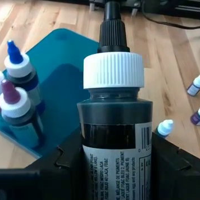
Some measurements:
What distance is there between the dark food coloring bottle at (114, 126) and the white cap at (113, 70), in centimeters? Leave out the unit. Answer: 2.2
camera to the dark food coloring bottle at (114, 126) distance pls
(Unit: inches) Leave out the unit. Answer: 2.7
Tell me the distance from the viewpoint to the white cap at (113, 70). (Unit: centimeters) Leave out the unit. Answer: 7.1
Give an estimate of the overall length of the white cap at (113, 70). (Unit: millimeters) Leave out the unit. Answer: 26
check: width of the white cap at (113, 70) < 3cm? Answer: Yep
